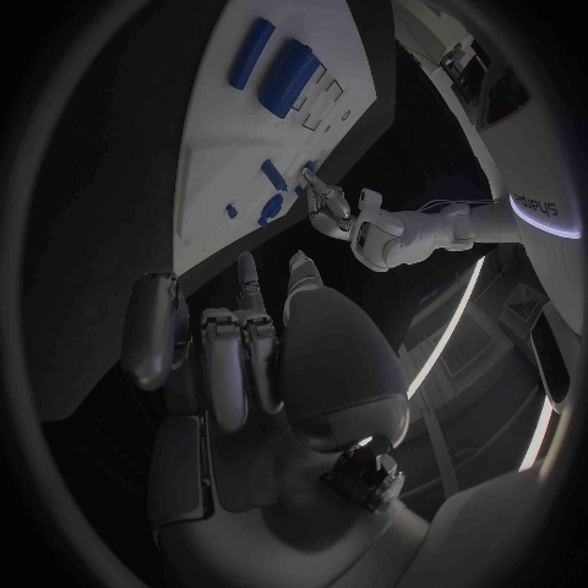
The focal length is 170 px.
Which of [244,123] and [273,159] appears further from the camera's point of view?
[273,159]

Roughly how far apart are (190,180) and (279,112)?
10.1 cm

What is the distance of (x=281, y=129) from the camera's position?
7.15 inches

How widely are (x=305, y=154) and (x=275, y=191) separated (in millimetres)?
91

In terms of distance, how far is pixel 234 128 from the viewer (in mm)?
133

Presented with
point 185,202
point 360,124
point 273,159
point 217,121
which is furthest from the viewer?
point 360,124

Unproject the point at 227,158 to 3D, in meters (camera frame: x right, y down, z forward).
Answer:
(-0.067, -0.116, 0.146)

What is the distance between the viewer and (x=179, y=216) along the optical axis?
0.159 m

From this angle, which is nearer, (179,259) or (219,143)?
(219,143)

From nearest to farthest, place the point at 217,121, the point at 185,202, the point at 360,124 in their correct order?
the point at 217,121 → the point at 185,202 → the point at 360,124

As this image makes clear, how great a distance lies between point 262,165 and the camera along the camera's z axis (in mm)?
202

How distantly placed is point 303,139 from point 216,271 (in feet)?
1.148

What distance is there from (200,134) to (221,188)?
0.220ft

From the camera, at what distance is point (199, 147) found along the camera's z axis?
112 mm

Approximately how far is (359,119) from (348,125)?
6.1 centimetres

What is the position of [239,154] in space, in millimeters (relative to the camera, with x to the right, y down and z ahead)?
(-57, -126, 155)

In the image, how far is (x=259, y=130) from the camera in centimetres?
15.9

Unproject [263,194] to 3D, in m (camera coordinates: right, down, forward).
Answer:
(-0.051, -0.157, 0.297)

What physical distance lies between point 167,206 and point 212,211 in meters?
0.062

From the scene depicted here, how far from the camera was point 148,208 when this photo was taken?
127 millimetres

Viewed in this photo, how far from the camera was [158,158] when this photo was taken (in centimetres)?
10.0

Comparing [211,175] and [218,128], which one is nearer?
[218,128]

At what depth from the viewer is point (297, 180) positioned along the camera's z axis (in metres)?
0.365
